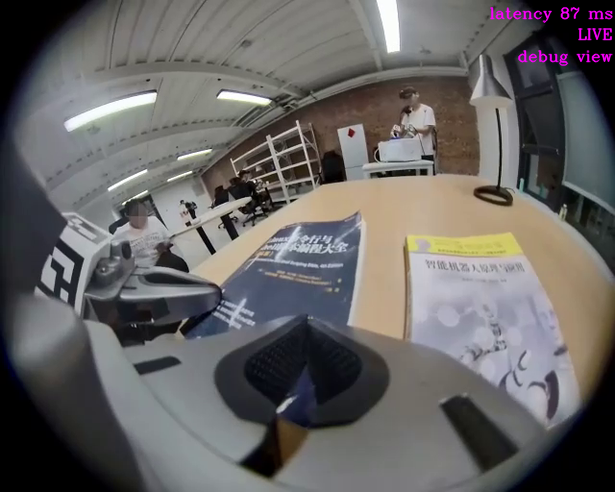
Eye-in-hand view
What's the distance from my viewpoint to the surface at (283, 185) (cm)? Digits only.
387
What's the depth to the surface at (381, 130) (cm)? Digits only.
251
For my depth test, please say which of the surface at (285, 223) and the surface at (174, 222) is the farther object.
surface at (174, 222)
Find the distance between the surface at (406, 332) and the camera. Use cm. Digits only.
10
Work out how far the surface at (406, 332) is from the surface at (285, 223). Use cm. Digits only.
41
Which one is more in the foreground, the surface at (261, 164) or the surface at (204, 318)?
surface at (204, 318)
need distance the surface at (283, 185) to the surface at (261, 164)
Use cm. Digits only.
125
